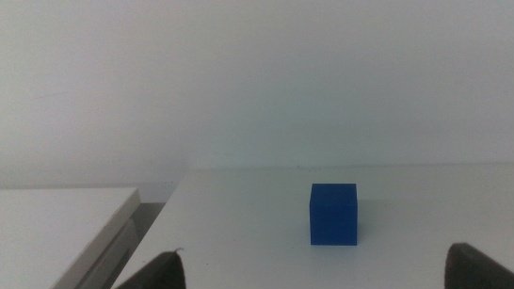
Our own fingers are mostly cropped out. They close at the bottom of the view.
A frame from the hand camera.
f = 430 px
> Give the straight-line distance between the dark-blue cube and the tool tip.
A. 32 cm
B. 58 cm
A
